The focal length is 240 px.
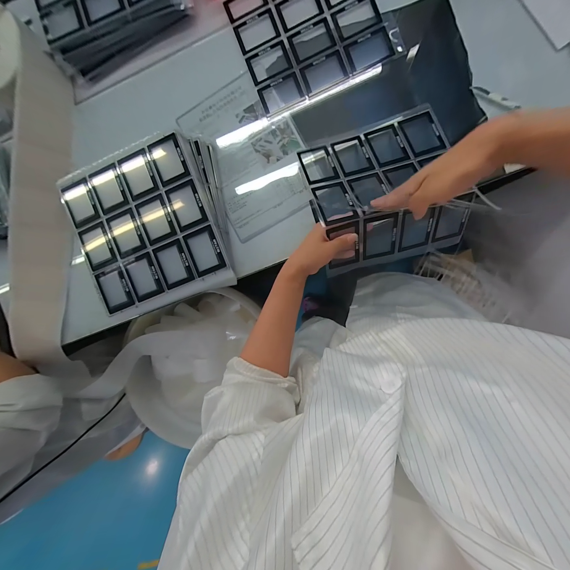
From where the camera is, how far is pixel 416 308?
422 millimetres

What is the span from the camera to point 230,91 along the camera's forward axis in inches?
20.37

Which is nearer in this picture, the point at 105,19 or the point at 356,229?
the point at 356,229

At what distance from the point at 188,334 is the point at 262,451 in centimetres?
74.3

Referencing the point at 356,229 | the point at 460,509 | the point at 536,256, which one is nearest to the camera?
the point at 460,509

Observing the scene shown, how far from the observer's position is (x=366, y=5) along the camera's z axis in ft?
1.558

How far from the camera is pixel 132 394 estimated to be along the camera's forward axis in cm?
83.3

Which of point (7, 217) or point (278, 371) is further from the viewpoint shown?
point (7, 217)

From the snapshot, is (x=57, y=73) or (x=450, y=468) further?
(x=57, y=73)

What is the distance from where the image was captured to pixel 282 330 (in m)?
0.383

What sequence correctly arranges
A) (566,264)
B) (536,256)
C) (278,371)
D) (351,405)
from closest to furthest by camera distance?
(351,405), (278,371), (566,264), (536,256)

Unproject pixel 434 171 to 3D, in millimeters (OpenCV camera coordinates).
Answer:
(160, -121, 259)

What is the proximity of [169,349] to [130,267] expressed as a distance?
17.90 inches

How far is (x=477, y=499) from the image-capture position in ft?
0.423

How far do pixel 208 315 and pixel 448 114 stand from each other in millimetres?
848

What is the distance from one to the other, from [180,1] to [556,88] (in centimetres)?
89.2

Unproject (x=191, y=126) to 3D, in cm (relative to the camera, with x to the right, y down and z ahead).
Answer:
(-20.3, -34.5, 52.7)

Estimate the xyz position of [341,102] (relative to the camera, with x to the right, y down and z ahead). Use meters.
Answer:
(0.118, -0.379, 0.504)

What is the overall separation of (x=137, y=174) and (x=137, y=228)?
0.336 ft

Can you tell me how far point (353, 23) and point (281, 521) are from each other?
2.460 ft

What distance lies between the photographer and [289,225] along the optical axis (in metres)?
0.519

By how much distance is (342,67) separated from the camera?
1.600 feet

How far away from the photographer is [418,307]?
426 mm
